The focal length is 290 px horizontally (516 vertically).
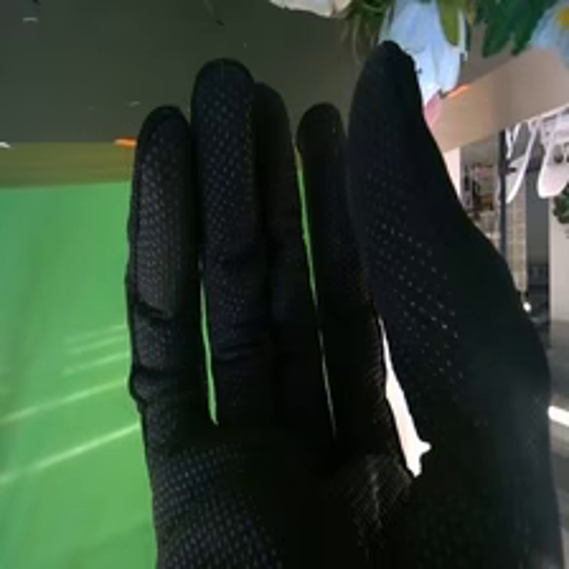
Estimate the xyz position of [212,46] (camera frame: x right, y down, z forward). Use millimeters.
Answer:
(-50, -88, 190)

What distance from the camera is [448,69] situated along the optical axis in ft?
0.44

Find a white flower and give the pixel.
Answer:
[311, 6]

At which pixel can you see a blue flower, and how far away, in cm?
[428,39], 13.0 cm

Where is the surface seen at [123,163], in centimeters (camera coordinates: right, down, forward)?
(-18.9, -7.7, 32.9)

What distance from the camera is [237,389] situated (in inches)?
3.54

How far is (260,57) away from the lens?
0.21 meters

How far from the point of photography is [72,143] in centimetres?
25.8

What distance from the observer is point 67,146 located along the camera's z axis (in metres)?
0.26

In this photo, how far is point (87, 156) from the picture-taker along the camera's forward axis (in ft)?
0.97

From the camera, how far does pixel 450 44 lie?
13.0cm

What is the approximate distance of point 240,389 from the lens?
90 mm
